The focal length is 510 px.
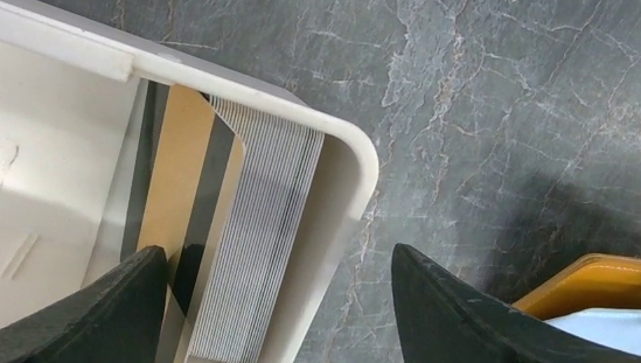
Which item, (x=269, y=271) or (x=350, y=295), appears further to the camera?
(x=350, y=295)

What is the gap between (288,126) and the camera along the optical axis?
0.135 m

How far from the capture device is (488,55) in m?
0.198

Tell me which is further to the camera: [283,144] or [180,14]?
[180,14]

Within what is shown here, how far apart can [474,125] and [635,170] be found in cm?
8.3

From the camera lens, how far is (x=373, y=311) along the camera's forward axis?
233 millimetres

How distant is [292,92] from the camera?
0.616 feet

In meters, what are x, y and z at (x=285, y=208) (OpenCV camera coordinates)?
(-0.010, 0.008, 0.146)

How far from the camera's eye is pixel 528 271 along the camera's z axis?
0.793 feet

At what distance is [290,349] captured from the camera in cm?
15.9

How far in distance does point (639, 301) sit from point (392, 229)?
9.9cm

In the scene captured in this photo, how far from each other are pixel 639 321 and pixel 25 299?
0.756ft

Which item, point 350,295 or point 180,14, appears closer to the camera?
point 180,14

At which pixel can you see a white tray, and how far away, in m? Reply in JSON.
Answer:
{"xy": [343, 159], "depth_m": 0.141}

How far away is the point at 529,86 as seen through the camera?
0.206 meters

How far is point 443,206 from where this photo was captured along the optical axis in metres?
0.219

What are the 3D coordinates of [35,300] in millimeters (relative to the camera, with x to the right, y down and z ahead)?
(-102, 43, 172)

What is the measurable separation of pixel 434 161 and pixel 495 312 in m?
0.122
